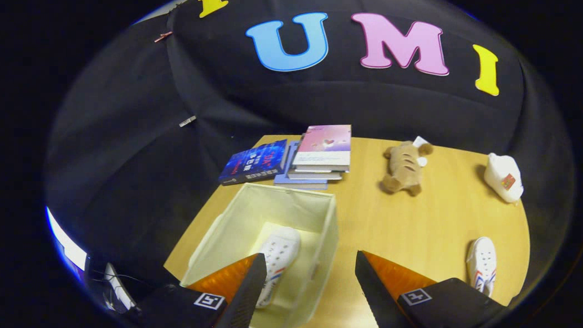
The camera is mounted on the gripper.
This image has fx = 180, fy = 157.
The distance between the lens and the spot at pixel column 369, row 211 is 42.7 cm.
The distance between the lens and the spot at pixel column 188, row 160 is 93.4 cm.
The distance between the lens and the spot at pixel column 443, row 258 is 24.6 cm.
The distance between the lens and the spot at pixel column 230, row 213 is 33.4 cm.
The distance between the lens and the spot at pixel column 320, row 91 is 70.6 cm.
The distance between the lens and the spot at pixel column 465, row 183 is 38.6 cm.
